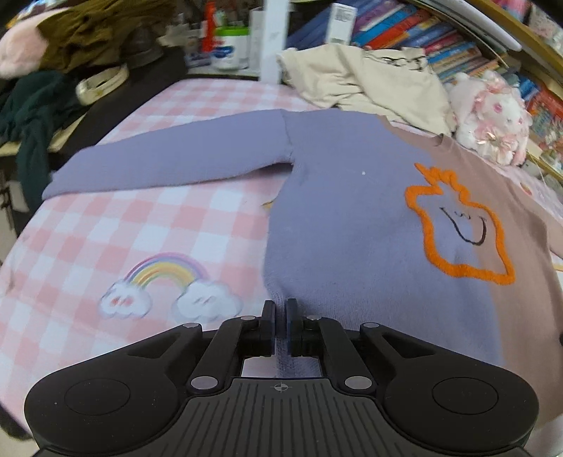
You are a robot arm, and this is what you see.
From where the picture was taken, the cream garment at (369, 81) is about 14.9 in away.
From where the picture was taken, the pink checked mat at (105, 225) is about 7.8 in away.
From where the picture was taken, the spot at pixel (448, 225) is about 9.1 in away.
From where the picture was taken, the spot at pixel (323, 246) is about 7.3 in away.
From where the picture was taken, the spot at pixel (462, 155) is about 13.2 in away.
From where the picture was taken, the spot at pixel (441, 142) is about 14.1 in away.
